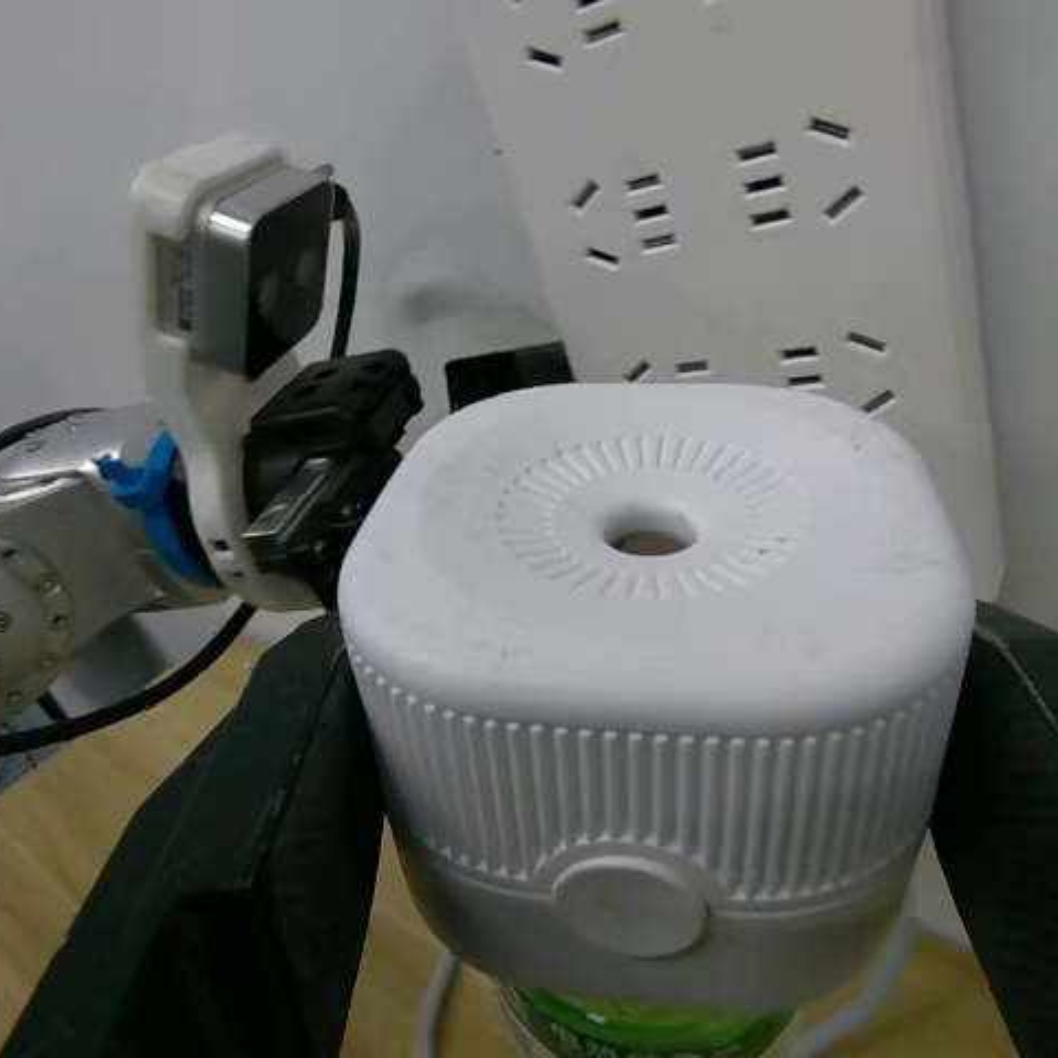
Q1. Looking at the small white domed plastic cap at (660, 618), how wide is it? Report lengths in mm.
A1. Maybe 50 millimetres.

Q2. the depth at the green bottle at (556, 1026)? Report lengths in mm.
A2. I'd say 87 millimetres.

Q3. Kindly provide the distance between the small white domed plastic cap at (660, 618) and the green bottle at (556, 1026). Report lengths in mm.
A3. Best guess: 47 millimetres.

